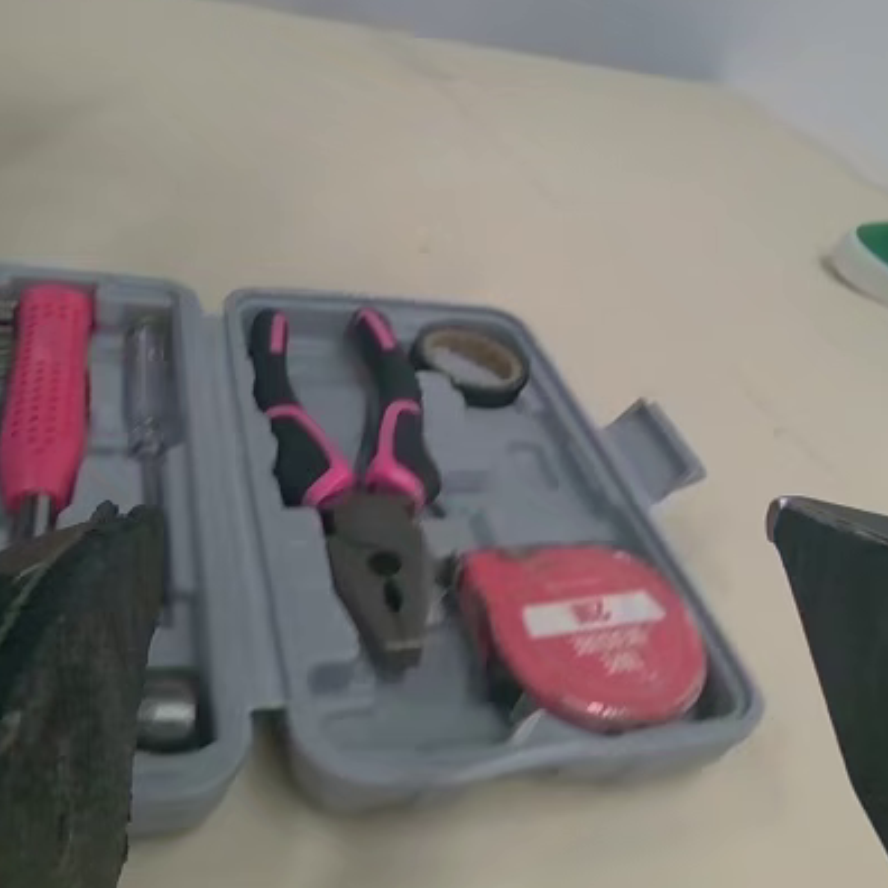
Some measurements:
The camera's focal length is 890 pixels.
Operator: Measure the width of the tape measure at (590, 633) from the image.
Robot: 5.8 centimetres
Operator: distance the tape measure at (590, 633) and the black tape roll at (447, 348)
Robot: 14.9 centimetres
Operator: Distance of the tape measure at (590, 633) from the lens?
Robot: 21.9 centimetres
